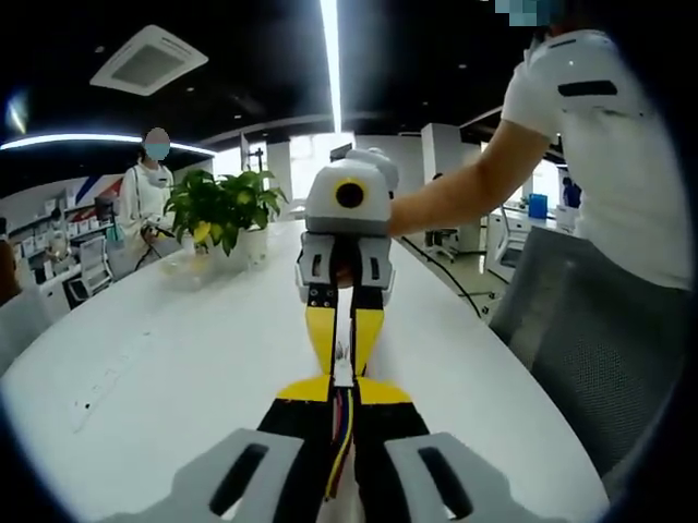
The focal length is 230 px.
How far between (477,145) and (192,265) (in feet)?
20.12

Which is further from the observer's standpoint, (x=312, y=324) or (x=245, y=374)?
(x=245, y=374)

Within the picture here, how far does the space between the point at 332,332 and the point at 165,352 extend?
316 mm

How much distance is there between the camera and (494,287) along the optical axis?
2342mm

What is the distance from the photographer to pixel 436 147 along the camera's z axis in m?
4.24

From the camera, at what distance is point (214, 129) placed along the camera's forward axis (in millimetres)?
3718

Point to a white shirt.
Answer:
(600,141)

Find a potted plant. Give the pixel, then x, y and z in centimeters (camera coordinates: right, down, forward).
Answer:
(224, 207), at (-32.6, -17.3, 54.0)

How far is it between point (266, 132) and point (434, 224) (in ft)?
19.36

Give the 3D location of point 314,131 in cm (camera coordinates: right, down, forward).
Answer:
(-75.5, -344.7, 484.4)

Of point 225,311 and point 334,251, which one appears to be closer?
point 334,251

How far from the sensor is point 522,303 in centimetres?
26.4

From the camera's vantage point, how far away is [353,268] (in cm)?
22.2

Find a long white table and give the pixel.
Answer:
(175, 349)

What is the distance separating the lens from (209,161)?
4.98 meters

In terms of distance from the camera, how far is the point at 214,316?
385mm

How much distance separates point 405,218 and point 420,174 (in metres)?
5.72

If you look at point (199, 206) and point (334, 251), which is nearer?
point (334, 251)

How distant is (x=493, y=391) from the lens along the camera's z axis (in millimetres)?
189

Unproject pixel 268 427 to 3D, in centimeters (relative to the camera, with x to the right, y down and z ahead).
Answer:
(-2.6, 5.2, 6.1)
